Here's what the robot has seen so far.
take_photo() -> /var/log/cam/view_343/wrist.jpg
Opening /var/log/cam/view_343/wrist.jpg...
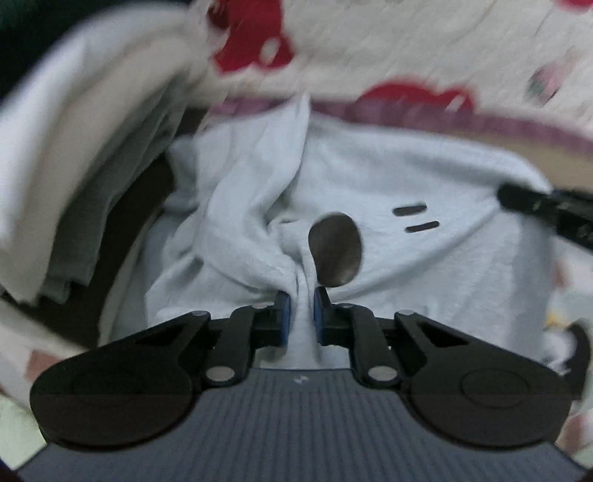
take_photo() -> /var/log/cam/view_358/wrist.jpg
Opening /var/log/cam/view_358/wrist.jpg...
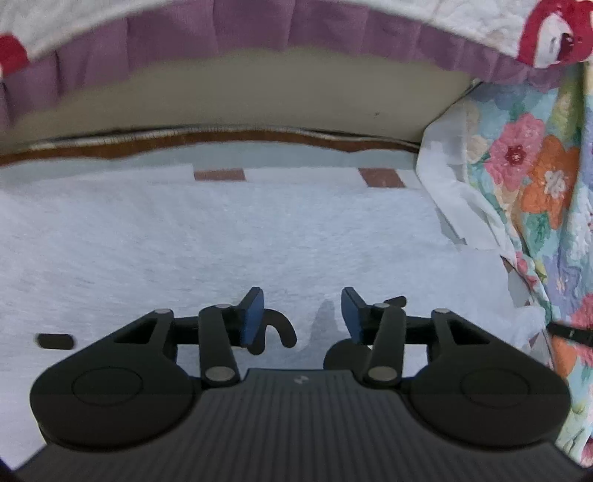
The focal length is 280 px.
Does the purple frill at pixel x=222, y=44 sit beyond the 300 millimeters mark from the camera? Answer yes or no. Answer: No.
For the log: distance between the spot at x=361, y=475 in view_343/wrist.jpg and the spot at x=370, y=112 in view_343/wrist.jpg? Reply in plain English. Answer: roughly 467 millimeters
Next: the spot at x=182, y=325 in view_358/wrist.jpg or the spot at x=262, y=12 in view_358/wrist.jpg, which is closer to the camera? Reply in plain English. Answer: Going with the spot at x=182, y=325 in view_358/wrist.jpg.
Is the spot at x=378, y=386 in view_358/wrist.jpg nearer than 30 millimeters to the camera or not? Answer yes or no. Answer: No.
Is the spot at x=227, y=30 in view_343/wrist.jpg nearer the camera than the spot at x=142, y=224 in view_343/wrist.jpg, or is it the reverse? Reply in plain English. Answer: The spot at x=142, y=224 in view_343/wrist.jpg, it seems.
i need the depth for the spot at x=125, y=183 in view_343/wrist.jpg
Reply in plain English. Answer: Approximately 187 millimeters.
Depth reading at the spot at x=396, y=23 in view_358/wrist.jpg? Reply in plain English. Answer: About 156 millimeters.
